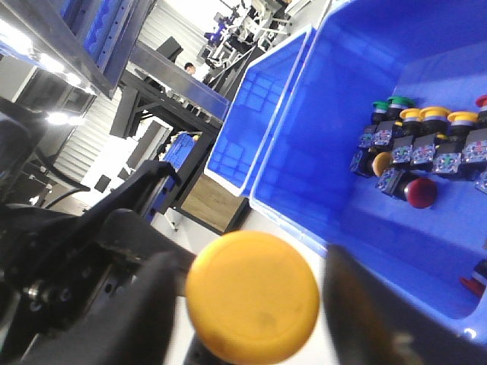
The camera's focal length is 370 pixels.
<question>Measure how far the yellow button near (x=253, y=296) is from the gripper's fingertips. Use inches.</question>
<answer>0.7 inches</answer>
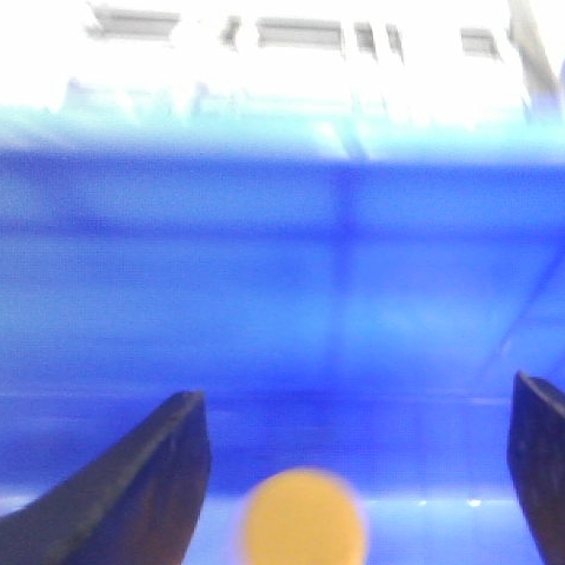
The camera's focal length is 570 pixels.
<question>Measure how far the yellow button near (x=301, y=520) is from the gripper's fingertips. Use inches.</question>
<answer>2.8 inches</answer>
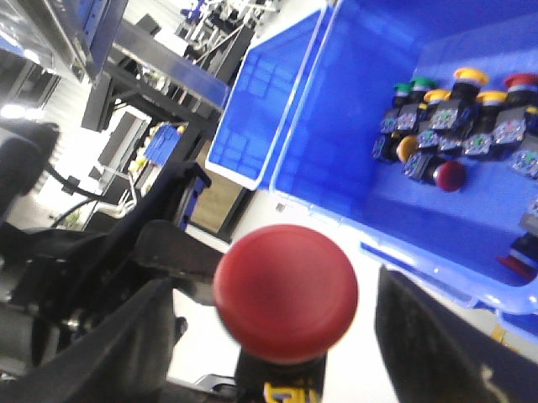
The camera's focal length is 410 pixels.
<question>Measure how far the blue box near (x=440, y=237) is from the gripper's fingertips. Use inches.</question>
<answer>17.0 inches</answer>
